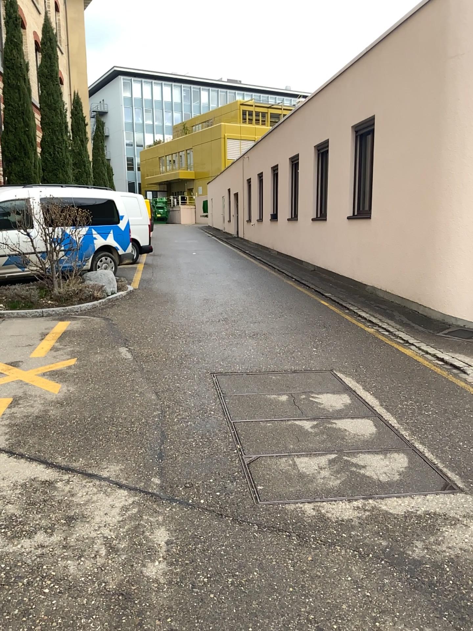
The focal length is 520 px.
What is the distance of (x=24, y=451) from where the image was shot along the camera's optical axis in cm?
331

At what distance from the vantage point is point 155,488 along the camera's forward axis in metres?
2.92

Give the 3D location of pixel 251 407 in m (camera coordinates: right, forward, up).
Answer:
(0.13, 4.20, -0.78)

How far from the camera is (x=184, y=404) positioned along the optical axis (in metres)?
4.19

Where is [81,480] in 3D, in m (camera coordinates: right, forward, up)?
(-0.87, 2.97, -0.97)

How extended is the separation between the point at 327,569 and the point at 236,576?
1.34 feet

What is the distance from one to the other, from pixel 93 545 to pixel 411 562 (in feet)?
4.74

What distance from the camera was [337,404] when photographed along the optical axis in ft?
13.9

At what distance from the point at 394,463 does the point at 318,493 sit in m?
0.65

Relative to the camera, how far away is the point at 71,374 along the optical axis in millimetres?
4770

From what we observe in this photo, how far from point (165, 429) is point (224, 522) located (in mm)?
1205

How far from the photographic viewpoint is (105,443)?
3455mm

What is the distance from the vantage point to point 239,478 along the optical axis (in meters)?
3.07

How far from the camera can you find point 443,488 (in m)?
3.01

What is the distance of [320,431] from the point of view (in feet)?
12.3

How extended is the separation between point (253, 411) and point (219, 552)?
1.75m

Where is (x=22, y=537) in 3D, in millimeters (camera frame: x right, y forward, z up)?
(-991, 2439, -1063)
